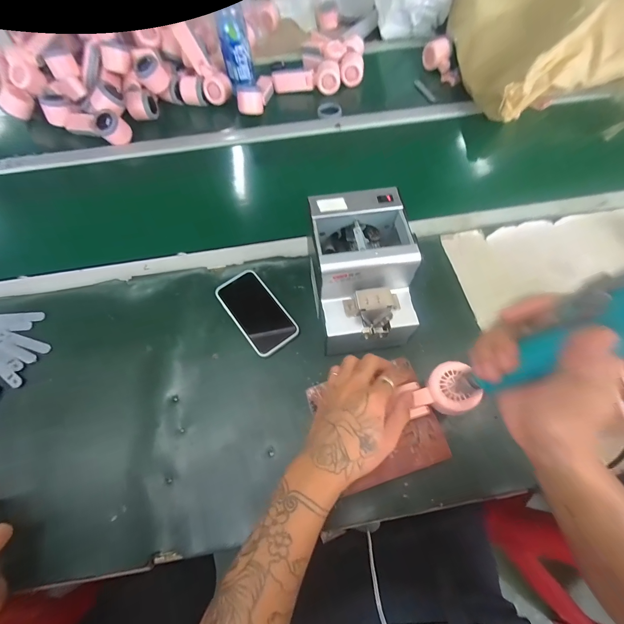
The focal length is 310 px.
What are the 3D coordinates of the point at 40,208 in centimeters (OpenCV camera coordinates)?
(-97.6, -37.1, 110.4)

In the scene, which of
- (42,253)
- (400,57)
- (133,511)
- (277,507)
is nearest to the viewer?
(277,507)

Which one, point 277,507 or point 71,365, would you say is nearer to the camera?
point 277,507

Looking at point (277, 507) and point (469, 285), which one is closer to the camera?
point (277, 507)

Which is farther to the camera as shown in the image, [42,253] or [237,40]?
[42,253]

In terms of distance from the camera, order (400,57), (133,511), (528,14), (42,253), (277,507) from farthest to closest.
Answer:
(42,253) → (400,57) → (528,14) → (133,511) → (277,507)

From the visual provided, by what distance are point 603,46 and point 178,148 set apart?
94.0 centimetres

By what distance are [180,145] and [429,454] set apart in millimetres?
779

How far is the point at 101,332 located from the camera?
1.583ft

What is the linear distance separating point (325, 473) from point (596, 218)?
65.7 cm

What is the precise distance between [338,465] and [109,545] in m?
0.303

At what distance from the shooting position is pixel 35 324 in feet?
1.629

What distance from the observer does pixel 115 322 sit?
0.489m

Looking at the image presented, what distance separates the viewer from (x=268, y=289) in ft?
1.654

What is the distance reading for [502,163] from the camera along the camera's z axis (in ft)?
3.332

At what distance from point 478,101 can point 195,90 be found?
680mm

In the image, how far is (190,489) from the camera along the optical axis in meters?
0.391

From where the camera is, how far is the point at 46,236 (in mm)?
1135

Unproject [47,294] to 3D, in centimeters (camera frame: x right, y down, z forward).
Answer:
(-44.7, -2.9, 52.0)

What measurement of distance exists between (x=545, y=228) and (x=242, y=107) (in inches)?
27.63

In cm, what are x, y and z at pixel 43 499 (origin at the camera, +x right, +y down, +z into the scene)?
(-34.7, 24.2, 39.8)

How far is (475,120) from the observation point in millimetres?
737

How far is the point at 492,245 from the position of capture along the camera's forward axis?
552mm
